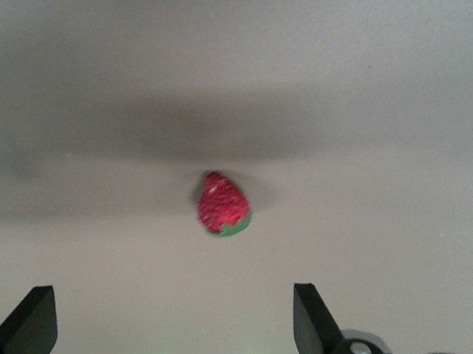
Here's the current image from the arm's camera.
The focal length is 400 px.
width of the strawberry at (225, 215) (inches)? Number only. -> 1.3
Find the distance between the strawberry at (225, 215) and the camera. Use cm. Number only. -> 23.3
